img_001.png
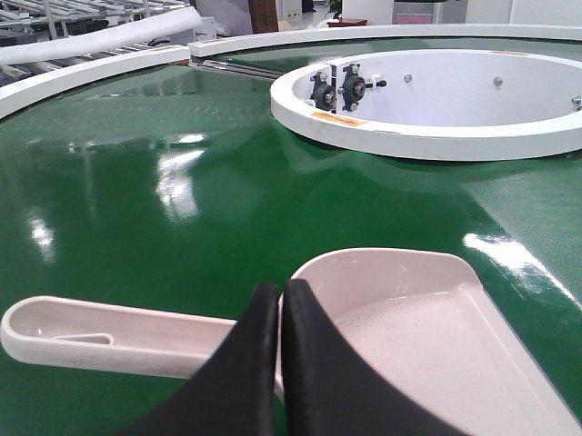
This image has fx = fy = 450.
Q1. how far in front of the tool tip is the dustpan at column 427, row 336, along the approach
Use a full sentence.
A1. Projected onto the approach axis, the distance from the fingertips to the dustpan at column 427, row 336 comes to 0.14 meters.

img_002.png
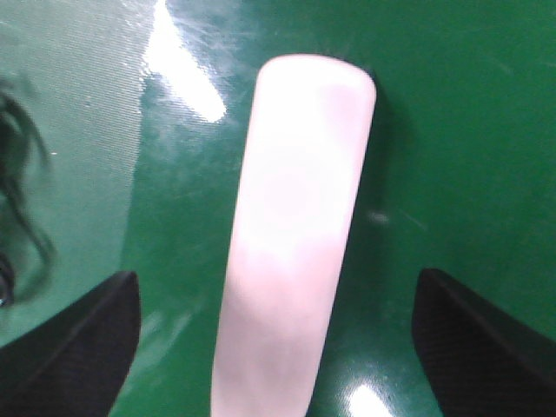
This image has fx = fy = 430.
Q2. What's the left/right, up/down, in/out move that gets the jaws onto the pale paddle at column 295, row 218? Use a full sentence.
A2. Relative to the gripper's fingertips, the pale paddle at column 295, row 218 is positioned 0.01 meters to the right, 0.01 meters up and 0.03 meters forward.

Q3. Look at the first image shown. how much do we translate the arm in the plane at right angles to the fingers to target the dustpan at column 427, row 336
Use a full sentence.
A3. The alignment correction needed for the dustpan at column 427, row 336 in the gripper frame is 0.10 meters to the right and 0.12 meters down.

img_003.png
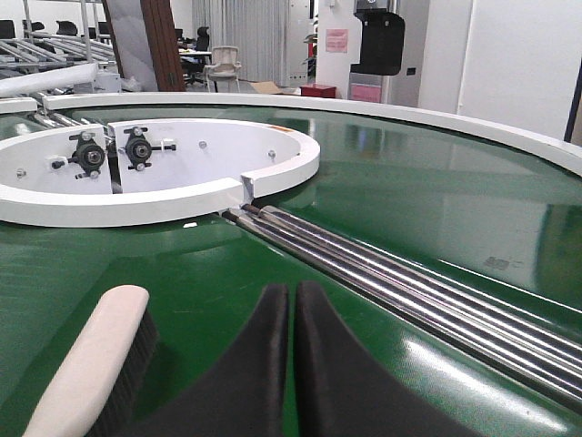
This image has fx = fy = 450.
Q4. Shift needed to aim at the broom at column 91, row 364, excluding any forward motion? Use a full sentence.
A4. To center the broom at column 91, row 364 on the tool axis, the gripper moves 0.12 meters to the left and 0.12 meters down.

